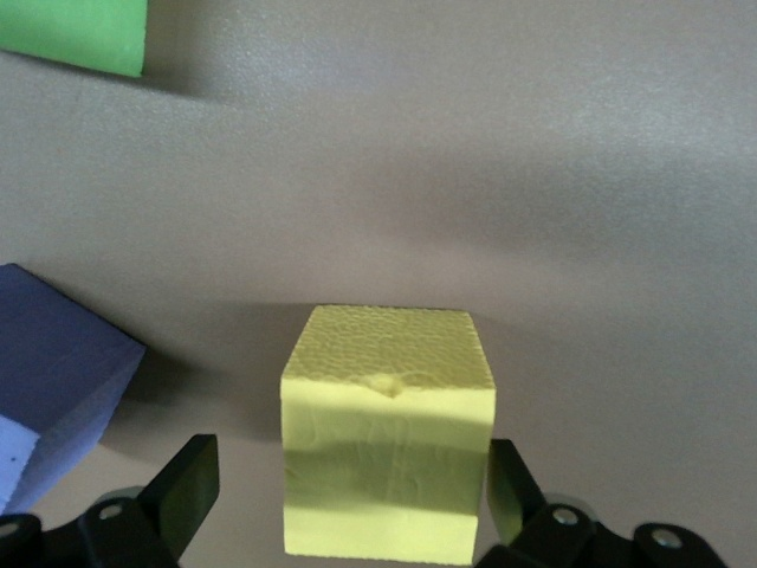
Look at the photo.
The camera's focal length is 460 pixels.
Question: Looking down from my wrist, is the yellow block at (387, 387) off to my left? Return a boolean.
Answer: False

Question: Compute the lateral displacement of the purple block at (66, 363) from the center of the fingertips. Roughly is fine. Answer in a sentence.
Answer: In the left-right direction, the purple block at (66, 363) is displaced from the claw by 10cm left.

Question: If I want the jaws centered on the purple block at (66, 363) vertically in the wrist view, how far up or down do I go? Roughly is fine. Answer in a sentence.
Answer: In the gripper's frame, the purple block at (66, 363) sits relative to its pointing line, up or down, at 4cm up.

